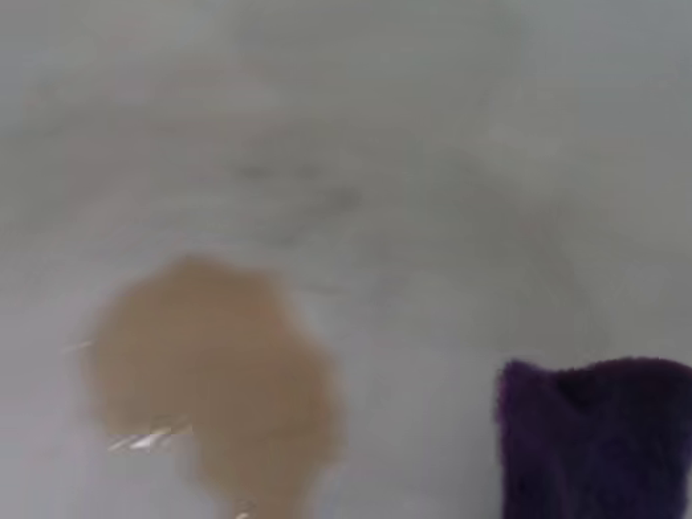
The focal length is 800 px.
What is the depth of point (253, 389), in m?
0.24
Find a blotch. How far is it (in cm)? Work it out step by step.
Position in the image: (214, 393)
Edge pixels: (111, 303), (336, 453)
Size in pixels = √((336 - 111)² + (453 - 303)²) = 270 px
Actual size ≈ 8.5 cm
Depth = focal length · actual size / size in pixels = 800 · 8.5 / 270 = 25.2 cm
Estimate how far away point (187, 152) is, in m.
0.28
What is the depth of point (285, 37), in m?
0.30
